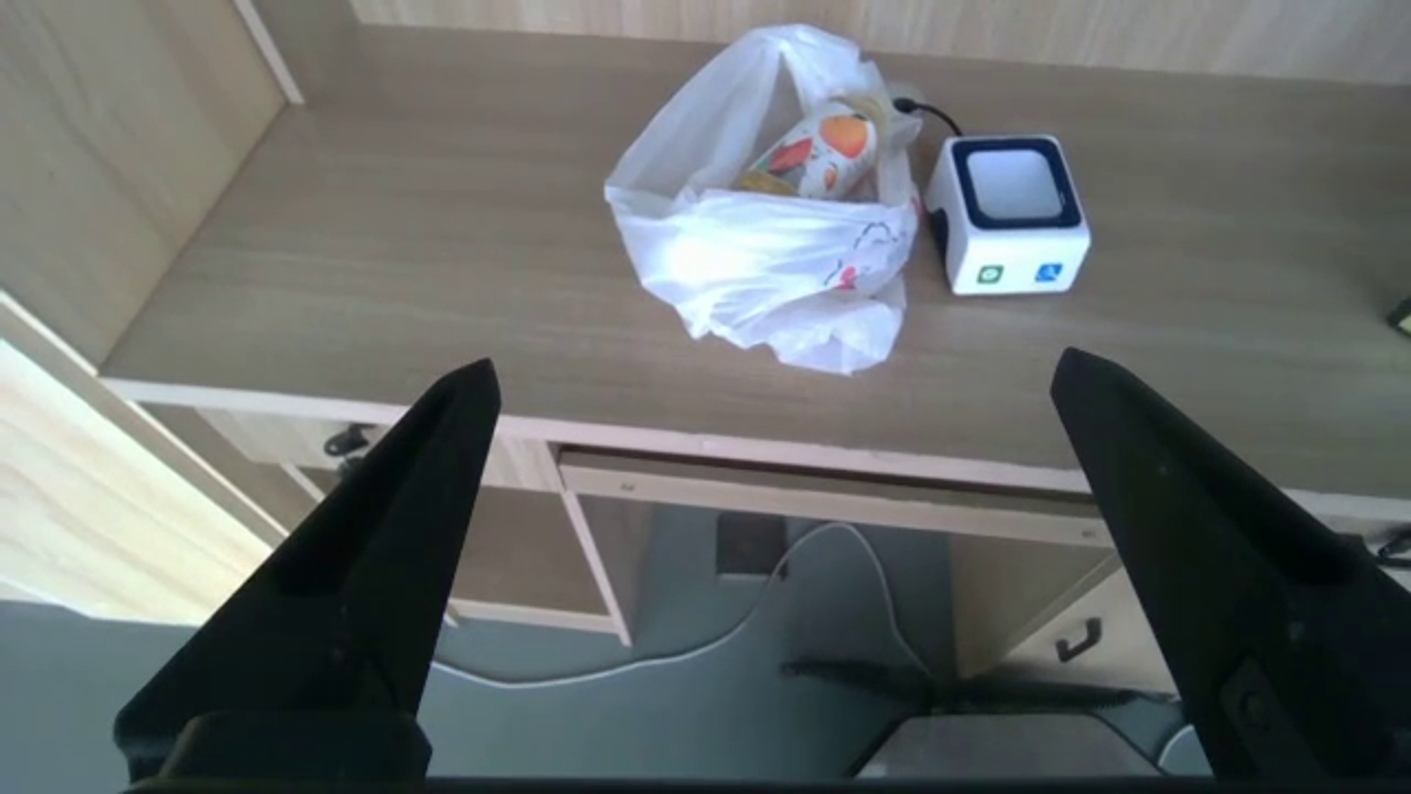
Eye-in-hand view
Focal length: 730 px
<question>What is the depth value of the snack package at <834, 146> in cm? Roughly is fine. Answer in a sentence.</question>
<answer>The range from the camera to the snack package at <834, 146> is 57 cm.</answer>
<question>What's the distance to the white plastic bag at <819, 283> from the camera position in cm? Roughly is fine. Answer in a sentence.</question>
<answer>Relative to the camera, the white plastic bag at <819, 283> sits at a depth of 45 cm.</answer>
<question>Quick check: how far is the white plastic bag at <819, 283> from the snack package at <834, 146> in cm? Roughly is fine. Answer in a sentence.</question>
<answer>Measured point to point, the white plastic bag at <819, 283> and the snack package at <834, 146> are 17 cm apart.</answer>
